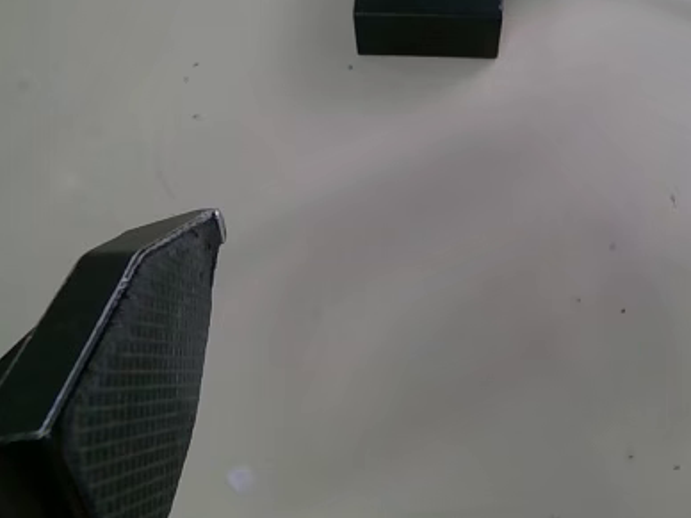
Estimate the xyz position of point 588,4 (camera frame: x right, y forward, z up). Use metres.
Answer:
(0.077, 0.211, 0.080)

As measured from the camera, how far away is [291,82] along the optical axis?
207 millimetres

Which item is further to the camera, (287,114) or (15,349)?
(287,114)

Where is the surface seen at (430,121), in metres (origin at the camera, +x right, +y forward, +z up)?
(0.024, 0.197, 0.039)

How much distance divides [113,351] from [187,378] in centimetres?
2.2

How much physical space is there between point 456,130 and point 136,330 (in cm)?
13.9

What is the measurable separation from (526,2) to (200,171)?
114mm

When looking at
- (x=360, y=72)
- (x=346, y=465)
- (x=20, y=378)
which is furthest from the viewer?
(x=360, y=72)

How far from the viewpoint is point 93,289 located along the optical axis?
0.236 feet

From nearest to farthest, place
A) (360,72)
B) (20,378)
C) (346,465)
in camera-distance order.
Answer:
(20,378) → (346,465) → (360,72)

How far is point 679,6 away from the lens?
20.7 cm

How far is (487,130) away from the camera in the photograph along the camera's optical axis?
0.637 ft

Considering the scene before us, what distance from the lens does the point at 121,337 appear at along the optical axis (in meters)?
0.070

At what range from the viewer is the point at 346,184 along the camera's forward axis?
19.0 cm

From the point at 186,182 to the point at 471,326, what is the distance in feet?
0.281

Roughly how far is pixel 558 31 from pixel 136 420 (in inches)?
7.16

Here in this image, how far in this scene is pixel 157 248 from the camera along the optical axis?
0.080 meters

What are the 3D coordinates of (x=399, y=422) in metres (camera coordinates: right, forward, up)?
(0.012, 0.157, -0.036)

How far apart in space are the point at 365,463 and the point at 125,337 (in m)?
0.094

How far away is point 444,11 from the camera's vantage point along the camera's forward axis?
193mm

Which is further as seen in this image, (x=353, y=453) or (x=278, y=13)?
(x=278, y=13)

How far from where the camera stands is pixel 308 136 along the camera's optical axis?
19.8 centimetres

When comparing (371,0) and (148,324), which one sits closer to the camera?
(148,324)
